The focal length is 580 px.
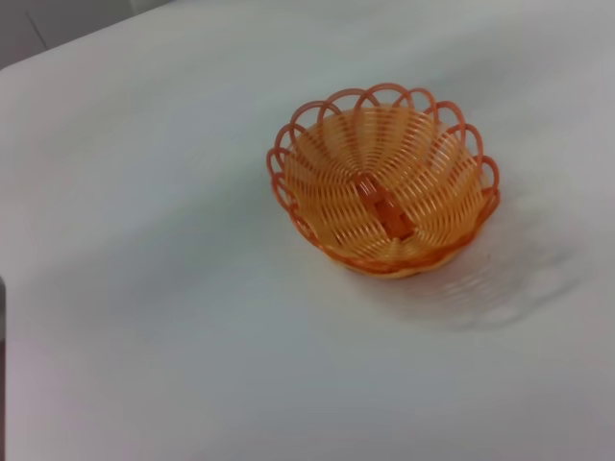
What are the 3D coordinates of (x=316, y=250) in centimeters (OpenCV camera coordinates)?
(0.2, 1.3, 41.8)

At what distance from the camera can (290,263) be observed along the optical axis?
413 millimetres

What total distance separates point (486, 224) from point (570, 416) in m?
0.142

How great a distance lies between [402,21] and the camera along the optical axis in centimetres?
60.5

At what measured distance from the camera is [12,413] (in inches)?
14.79

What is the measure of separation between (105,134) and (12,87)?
21.4cm

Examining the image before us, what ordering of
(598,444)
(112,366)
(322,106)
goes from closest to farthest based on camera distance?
(598,444) → (112,366) → (322,106)

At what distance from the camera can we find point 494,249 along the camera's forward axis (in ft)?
1.258

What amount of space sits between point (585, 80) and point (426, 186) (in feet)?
0.545

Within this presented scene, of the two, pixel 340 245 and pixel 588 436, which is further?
pixel 340 245

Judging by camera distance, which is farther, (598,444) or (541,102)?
(541,102)

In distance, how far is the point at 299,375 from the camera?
35.0 cm

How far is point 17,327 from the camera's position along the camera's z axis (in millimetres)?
427

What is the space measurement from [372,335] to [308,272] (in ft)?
0.231

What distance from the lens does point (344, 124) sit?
0.460 metres

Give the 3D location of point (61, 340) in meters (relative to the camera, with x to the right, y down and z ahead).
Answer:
(-0.176, 0.076, 0.410)

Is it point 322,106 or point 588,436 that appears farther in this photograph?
point 322,106

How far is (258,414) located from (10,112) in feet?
1.669

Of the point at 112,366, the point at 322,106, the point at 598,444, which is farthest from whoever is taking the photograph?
the point at 322,106

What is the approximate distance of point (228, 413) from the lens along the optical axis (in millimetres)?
343

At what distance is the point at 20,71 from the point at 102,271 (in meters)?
0.424

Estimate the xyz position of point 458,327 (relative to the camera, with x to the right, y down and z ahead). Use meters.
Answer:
(0.087, 0.058, 0.349)

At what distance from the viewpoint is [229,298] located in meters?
0.404
